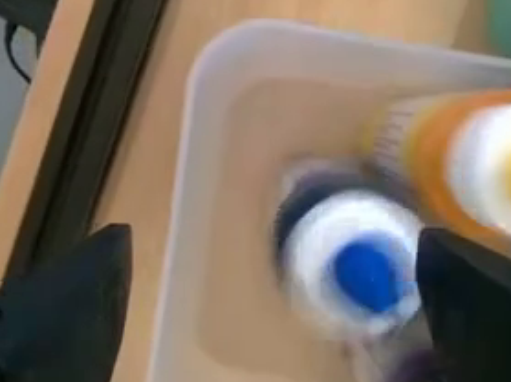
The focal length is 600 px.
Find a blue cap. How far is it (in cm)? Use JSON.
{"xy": [372, 282], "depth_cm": 11.0}
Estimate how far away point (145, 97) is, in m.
0.211
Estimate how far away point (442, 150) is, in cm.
12.3
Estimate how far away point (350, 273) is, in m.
0.112
